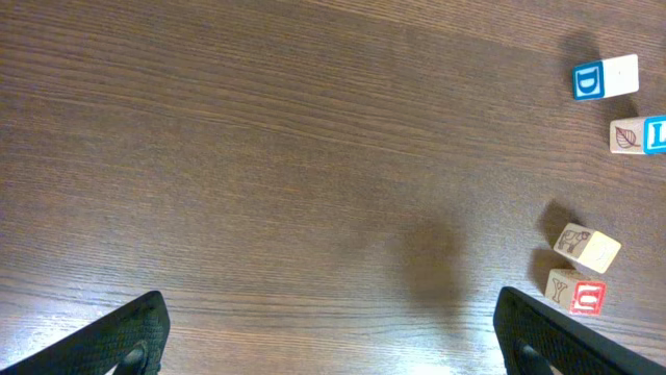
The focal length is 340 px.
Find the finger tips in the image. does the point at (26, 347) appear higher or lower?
lower

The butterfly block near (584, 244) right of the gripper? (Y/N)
Y

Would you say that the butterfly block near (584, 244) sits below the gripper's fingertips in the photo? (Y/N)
N

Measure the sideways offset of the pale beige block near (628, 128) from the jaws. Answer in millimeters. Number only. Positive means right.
257

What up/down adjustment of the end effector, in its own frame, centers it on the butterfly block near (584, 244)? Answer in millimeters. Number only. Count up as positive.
-101

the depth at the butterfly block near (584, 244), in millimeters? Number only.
293

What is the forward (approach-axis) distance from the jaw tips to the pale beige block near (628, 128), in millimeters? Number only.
216

